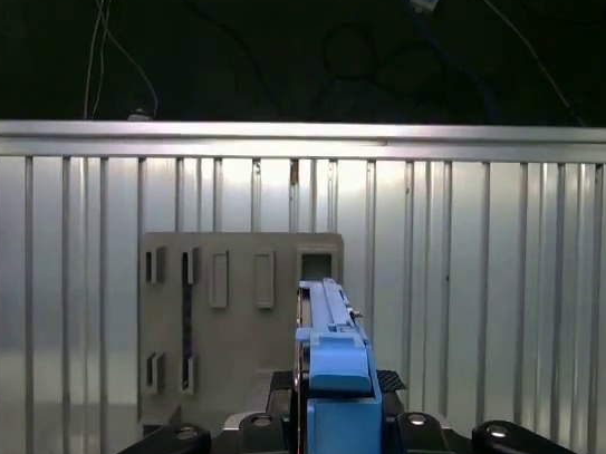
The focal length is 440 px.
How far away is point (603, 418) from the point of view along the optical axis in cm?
46.2

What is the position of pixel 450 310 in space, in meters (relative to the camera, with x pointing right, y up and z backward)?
(0.154, -0.087, -0.463)

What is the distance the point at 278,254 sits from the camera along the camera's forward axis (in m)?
0.452

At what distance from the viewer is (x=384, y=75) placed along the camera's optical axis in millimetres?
1286

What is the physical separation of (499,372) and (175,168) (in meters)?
0.400

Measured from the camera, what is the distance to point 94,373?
467mm

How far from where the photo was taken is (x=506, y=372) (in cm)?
46.3

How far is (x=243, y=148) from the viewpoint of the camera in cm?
46.0

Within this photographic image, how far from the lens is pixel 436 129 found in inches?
17.98

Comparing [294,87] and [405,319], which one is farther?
[294,87]

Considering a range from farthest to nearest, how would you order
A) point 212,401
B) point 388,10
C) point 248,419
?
point 388,10, point 212,401, point 248,419

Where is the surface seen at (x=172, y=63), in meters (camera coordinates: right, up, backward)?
(-0.386, 0.485, -1.297)

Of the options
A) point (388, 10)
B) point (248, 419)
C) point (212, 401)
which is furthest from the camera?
point (388, 10)

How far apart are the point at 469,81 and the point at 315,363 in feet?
4.390

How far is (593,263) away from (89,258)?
1.732ft

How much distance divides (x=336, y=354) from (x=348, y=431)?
21 mm

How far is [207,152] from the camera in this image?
46.0cm

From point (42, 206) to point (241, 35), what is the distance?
993mm

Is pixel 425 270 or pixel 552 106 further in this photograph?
pixel 552 106

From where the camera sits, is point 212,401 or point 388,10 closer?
point 212,401

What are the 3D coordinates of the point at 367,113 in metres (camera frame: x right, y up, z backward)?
(0.189, 0.334, -1.293)

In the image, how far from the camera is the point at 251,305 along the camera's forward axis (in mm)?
454

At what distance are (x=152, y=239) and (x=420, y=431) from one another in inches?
15.53
